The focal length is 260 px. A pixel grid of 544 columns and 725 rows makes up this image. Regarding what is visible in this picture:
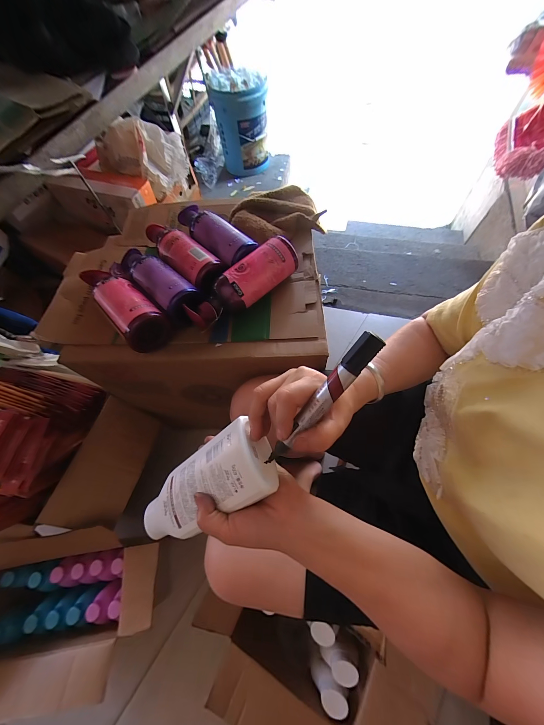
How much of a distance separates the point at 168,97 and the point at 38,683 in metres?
1.538

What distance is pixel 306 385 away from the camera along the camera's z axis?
23.1 centimetres

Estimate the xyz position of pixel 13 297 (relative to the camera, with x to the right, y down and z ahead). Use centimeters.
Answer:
(-84.4, -21.3, 84.2)

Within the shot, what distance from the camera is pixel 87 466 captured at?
24.03 inches

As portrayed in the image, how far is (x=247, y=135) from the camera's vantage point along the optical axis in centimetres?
125.8

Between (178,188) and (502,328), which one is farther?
(178,188)

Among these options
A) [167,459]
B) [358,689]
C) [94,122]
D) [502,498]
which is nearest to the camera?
[502,498]

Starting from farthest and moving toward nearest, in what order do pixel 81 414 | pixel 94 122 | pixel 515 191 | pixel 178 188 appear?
pixel 515 191, pixel 178 188, pixel 81 414, pixel 94 122

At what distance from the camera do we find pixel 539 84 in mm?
818

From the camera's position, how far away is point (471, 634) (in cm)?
21.1

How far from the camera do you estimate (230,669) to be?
1.575 ft

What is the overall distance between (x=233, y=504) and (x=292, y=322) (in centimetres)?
31.9

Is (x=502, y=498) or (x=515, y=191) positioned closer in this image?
(x=502, y=498)

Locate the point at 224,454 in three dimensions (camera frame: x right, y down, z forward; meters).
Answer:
(-0.047, 0.092, 0.256)

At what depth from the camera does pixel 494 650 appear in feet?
0.667

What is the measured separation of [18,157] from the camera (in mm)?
299

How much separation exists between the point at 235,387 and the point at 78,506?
45.4cm

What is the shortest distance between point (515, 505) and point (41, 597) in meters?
0.946

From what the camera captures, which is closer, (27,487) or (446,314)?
(446,314)

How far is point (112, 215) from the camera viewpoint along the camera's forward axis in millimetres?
845

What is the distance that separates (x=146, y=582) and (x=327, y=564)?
1.701ft

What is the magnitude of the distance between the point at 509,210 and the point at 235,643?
6.234 ft

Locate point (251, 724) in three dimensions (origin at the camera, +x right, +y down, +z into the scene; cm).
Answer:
(-3.7, 63.8, 45.4)
